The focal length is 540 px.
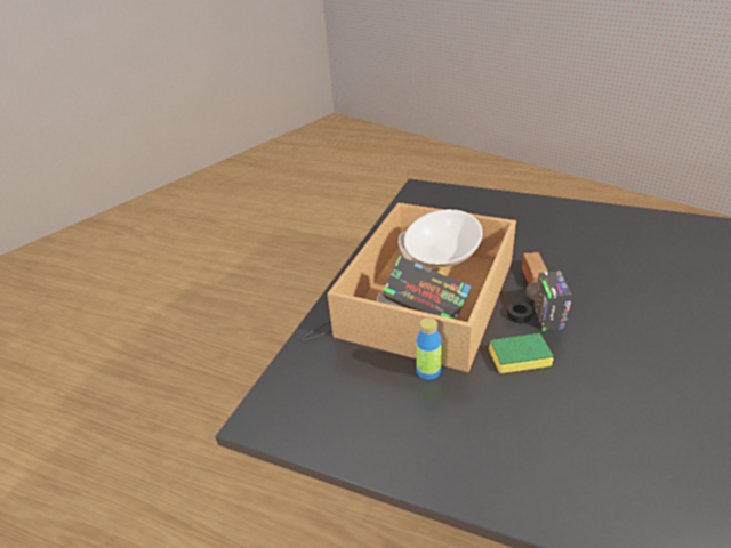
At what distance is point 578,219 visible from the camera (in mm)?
1507

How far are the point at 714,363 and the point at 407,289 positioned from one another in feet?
2.005

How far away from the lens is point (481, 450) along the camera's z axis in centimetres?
92.9

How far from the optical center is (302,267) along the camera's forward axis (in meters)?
2.777

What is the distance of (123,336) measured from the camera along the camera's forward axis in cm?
243.4

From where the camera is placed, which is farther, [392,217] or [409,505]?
[392,217]

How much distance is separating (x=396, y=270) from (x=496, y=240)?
1.082 ft

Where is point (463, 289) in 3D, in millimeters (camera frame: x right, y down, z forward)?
(201, 32, 1115)

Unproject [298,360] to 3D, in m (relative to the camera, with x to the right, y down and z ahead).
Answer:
(-0.140, 0.180, 1.134)

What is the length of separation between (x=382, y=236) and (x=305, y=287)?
1374 mm

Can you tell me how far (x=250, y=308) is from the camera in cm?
253.3

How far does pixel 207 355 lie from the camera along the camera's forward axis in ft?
7.536

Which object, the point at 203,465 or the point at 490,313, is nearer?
the point at 490,313

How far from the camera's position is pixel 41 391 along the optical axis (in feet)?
7.196

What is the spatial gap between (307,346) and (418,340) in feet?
0.872

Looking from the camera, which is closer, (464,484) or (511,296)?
(464,484)

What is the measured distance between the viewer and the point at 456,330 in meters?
1.026
